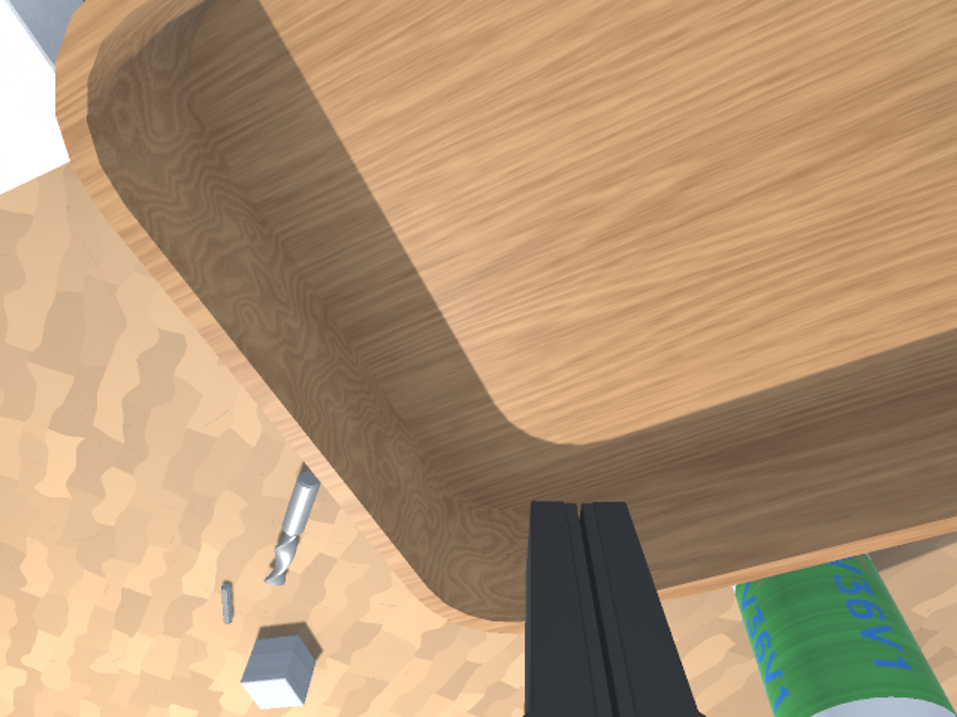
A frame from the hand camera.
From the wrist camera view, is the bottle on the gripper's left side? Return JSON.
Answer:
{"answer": false}
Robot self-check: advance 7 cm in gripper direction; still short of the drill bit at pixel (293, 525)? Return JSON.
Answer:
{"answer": true}
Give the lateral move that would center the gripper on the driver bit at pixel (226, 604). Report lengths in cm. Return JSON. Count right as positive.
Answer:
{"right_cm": -15.5}
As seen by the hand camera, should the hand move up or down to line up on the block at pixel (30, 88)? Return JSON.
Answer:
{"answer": "up"}
